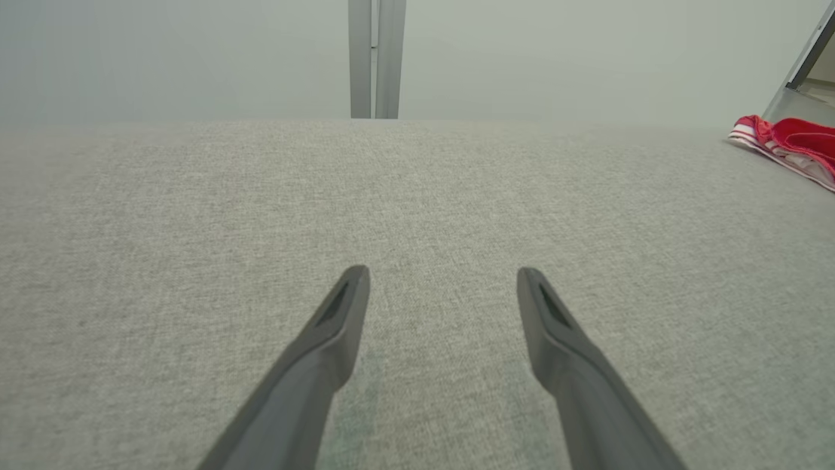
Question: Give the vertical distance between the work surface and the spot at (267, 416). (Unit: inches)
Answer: 1.7 in

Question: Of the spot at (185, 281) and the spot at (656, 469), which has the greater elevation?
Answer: The spot at (656, 469)

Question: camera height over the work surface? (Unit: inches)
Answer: 4.2 in

